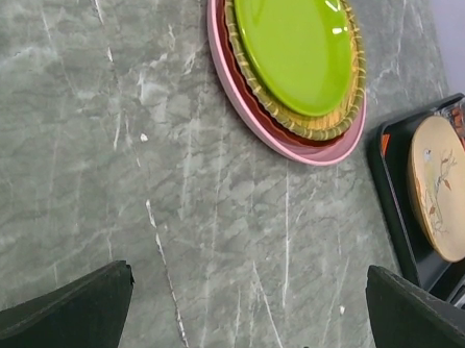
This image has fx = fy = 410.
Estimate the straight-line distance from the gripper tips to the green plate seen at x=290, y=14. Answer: 0.284 m
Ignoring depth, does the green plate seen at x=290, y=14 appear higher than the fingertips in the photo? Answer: yes
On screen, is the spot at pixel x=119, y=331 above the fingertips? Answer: no
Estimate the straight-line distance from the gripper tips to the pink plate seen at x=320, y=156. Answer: 0.236 m
